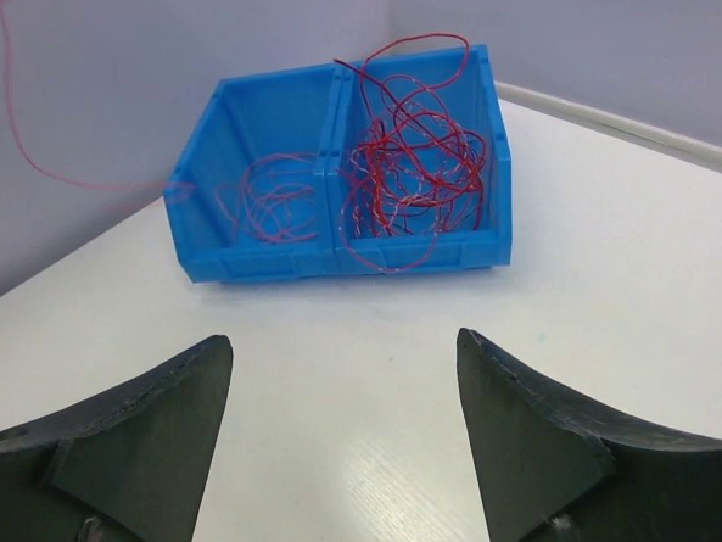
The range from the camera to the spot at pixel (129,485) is 8 centimeters.
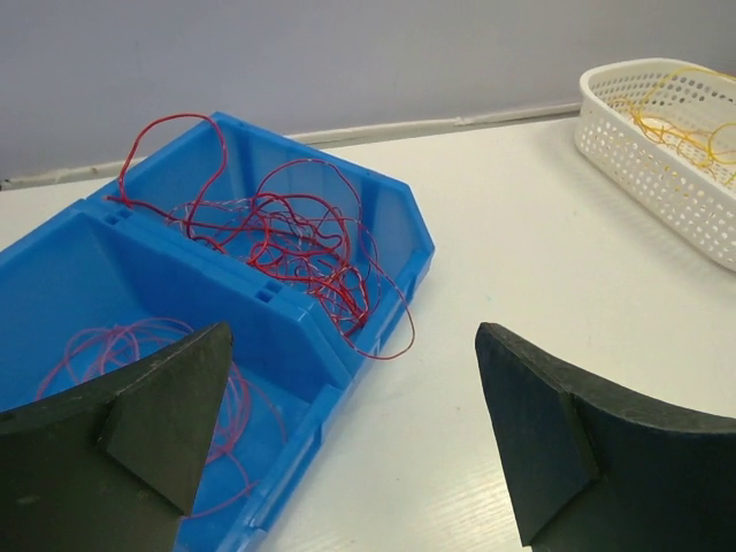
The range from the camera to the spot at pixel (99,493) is 8 centimeters.
